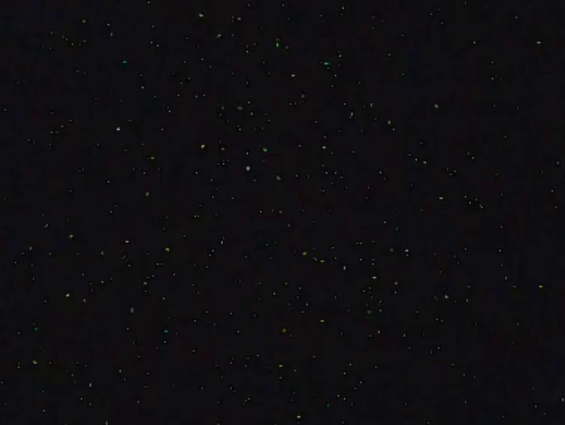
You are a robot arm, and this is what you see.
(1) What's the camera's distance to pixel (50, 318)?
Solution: It's 6.5cm away.
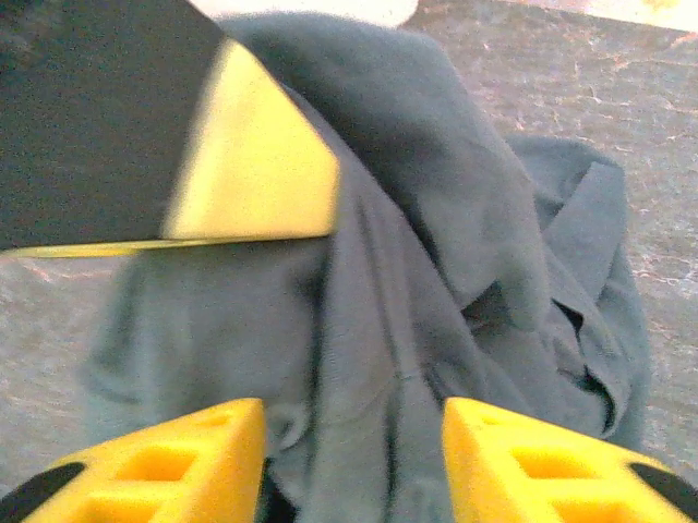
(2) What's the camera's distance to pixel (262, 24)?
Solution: It's 9.3cm away.
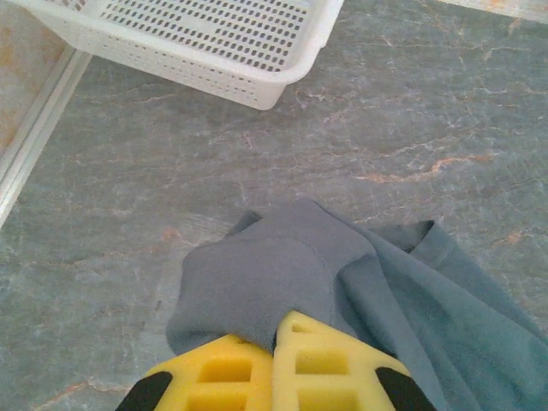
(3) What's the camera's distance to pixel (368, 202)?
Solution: It's 37.8cm away.
